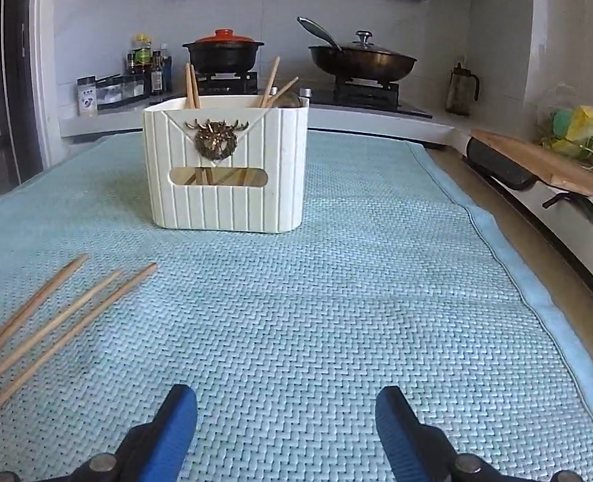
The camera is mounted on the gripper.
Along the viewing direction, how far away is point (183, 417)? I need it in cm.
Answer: 9.7 cm
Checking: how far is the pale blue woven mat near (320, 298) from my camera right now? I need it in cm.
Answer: 27.5 cm
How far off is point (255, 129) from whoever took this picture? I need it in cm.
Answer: 31.6 cm
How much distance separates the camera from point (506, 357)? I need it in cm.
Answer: 22.2 cm
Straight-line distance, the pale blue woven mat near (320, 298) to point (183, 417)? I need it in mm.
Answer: 186 mm
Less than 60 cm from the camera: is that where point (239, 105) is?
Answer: yes
